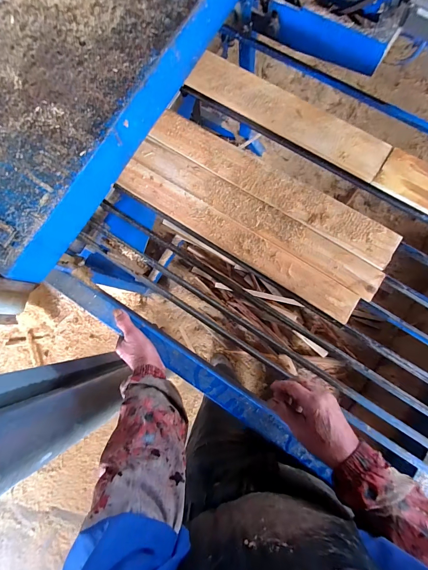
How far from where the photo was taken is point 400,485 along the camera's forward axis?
0.34m

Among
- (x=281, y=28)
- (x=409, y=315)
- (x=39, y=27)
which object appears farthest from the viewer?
(x=409, y=315)

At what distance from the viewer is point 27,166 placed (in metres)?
0.43

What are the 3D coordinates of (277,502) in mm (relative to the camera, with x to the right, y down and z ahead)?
(77, 265, 352)

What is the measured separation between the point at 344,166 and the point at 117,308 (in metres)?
0.48

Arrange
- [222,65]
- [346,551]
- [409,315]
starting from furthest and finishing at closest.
[409,315] > [222,65] > [346,551]

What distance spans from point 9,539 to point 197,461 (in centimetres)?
160.8

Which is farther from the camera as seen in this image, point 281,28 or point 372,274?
point 281,28

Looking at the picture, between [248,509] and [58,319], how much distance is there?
136.7 cm

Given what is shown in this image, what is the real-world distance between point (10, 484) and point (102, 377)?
33.0 centimetres

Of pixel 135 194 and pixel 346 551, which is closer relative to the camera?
pixel 346 551

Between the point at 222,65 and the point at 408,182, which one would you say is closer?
the point at 408,182

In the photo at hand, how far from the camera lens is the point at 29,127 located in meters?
0.44

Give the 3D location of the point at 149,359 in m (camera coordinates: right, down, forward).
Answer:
(-0.109, 0.126, 0.491)

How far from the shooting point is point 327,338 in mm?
1300

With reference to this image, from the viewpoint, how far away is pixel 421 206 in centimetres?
48.4

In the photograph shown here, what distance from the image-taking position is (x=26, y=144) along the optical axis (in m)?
0.43

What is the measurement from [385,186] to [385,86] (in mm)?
1411

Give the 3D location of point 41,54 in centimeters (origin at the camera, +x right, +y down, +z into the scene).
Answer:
(-26.8, -35.7, 44.8)

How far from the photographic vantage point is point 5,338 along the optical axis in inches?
57.89

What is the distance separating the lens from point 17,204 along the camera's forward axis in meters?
0.43

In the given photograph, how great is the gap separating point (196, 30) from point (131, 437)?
621 millimetres

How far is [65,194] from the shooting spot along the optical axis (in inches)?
16.75
